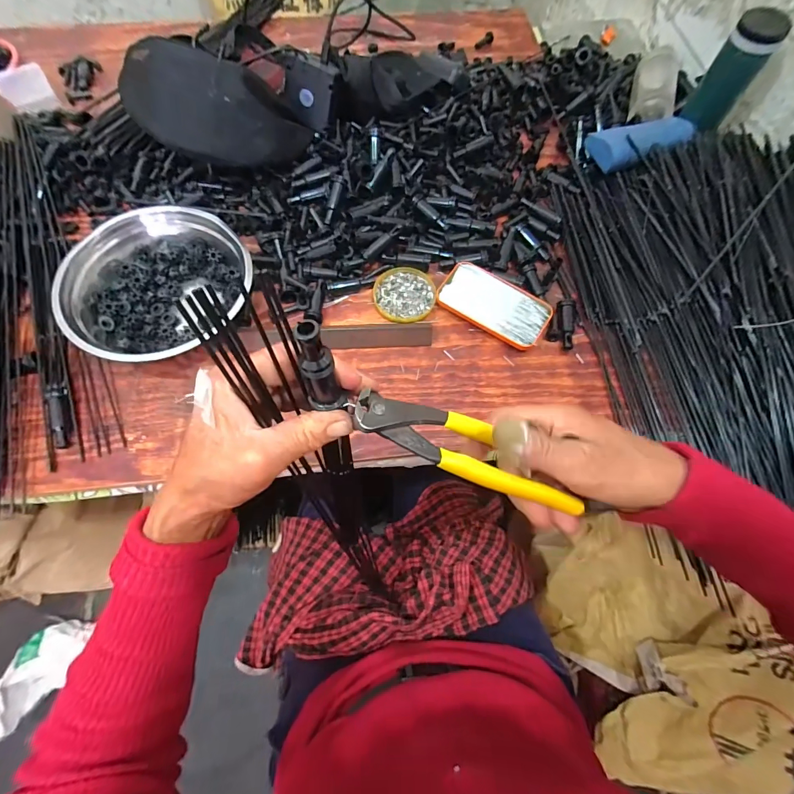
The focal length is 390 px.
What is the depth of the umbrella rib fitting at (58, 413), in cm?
45.0
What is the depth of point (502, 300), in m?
0.506
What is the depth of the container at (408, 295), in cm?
53.0
